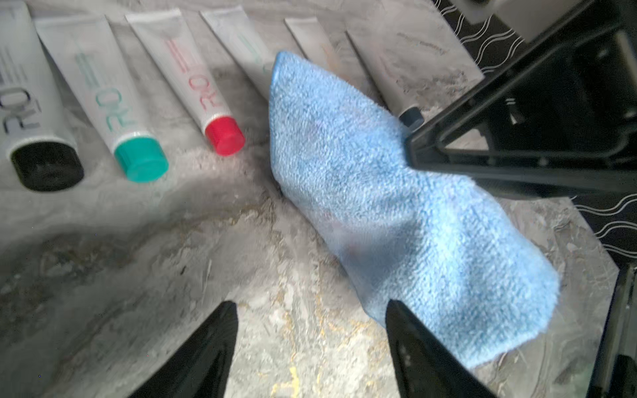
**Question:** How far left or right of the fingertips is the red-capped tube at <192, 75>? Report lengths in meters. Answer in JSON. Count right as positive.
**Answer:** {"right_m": -0.106}

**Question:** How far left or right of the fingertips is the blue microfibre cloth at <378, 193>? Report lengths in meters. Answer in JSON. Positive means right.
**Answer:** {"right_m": 0.040}

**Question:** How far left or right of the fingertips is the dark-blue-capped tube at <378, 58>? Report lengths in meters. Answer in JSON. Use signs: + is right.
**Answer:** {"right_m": 0.094}

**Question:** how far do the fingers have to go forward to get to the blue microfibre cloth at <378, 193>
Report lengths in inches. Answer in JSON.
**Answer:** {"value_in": 2.5}

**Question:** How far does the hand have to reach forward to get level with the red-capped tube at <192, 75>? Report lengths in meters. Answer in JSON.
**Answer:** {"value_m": 0.150}

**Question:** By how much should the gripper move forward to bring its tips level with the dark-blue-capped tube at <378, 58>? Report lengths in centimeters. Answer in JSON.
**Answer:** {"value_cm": 31.7}

